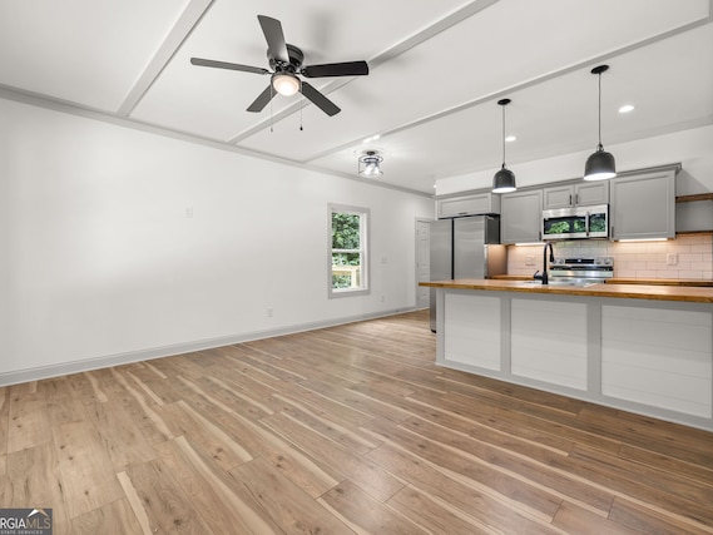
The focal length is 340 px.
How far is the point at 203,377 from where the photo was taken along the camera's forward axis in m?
3.60

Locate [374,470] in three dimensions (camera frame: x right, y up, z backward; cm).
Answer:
(10, -117, -195)

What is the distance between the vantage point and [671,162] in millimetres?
4186

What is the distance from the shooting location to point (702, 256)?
408cm

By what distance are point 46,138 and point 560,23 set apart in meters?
4.83

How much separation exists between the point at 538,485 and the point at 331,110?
10.2 ft

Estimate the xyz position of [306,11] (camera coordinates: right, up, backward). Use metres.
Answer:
(-0.33, 1.71, -2.30)

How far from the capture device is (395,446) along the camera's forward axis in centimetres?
219

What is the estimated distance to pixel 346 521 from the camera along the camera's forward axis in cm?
158

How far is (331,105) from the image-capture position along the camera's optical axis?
297 centimetres

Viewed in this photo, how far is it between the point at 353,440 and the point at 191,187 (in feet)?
12.9

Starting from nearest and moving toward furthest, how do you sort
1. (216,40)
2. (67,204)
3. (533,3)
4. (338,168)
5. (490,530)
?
(490,530)
(533,3)
(216,40)
(67,204)
(338,168)

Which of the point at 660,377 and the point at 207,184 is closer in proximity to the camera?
the point at 660,377

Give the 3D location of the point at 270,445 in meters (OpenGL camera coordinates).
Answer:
(-0.56, -1.17, -2.26)

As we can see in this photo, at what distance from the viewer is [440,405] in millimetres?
2776

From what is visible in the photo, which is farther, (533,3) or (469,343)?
(469,343)

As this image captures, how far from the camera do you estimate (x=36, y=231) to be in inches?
143

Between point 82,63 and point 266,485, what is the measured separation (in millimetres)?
3642

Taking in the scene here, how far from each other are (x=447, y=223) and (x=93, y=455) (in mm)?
5257

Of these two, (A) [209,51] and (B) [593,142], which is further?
(B) [593,142]

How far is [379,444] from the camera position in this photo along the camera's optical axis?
7.32 feet

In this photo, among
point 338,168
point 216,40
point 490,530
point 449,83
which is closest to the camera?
point 490,530

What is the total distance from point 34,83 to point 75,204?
1.16 m
